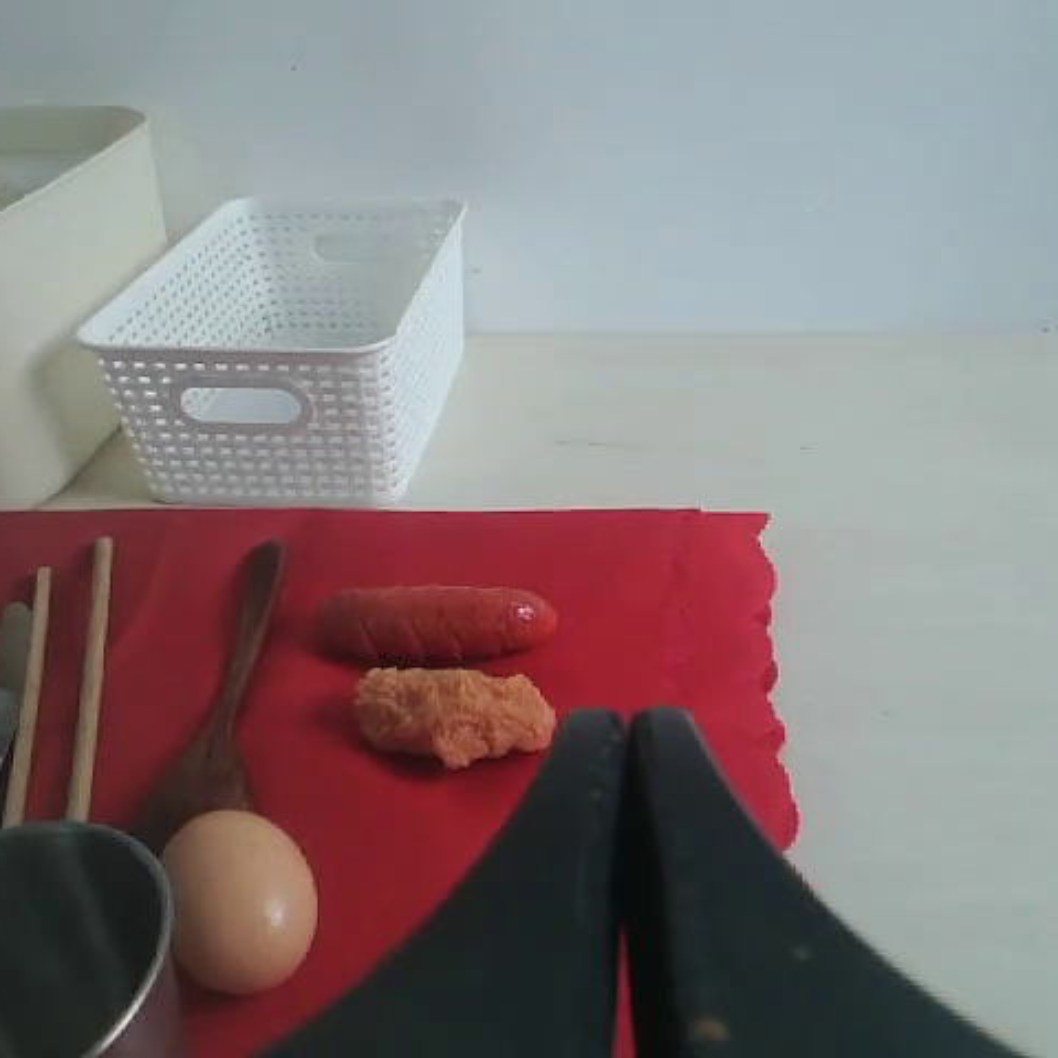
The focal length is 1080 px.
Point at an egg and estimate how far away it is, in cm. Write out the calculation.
Pixel: (239, 876)
Edges: (231, 811), (252, 993)
Size in the image = √((252 − 231)² + (993 − 811)²) = 183 px
Physical size ≈ 5.0 cm
Depth = focal length × physical size / size in the image = 1080 × 5.0 / 183 = 29.5 cm
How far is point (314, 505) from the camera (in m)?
0.53
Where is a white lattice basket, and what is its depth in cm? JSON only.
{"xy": [283, 358], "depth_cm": 48.2}
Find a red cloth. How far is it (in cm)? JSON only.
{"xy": [660, 594], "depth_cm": 45.4}
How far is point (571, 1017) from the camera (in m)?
0.06
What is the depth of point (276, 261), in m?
0.67
